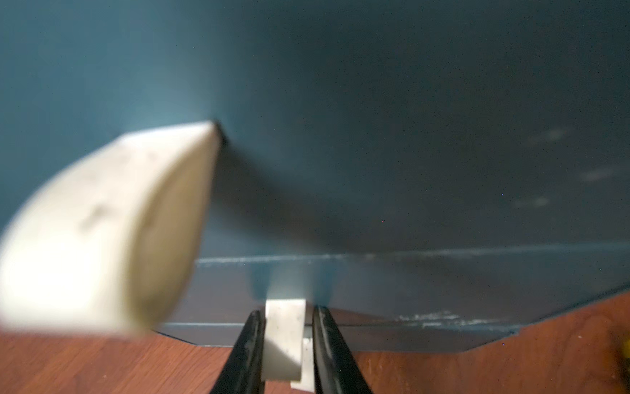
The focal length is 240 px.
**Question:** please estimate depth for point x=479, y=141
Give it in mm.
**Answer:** Somewhere near 40 millimeters.

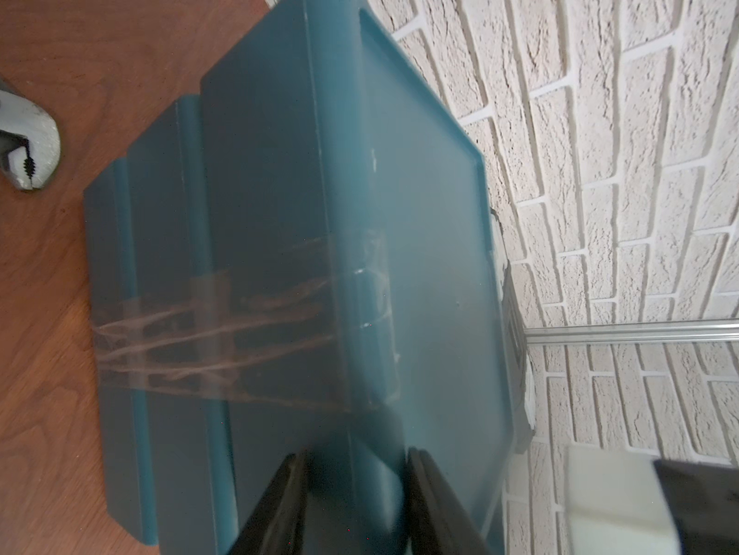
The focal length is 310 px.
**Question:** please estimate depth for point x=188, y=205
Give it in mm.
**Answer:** Somewhere near 127 millimeters.

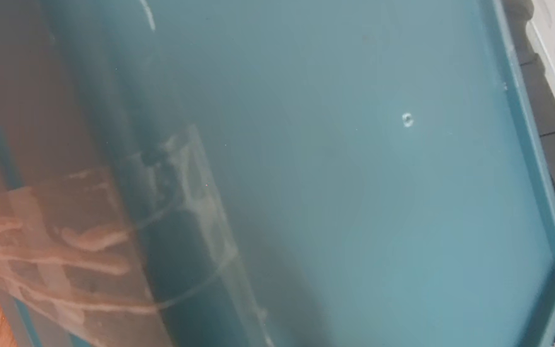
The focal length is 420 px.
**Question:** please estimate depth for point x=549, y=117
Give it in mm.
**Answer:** Somewhere near 417 millimeters.

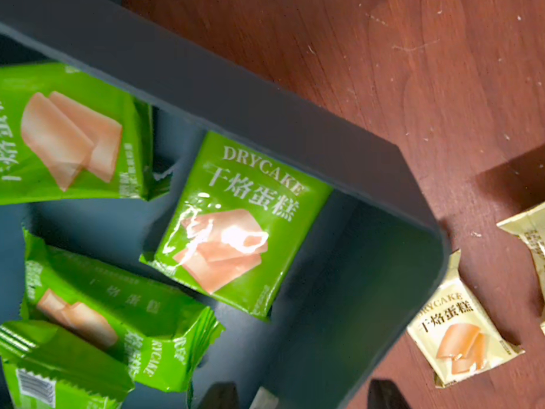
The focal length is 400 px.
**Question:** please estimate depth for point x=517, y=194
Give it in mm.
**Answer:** Somewhere near 194 millimeters.

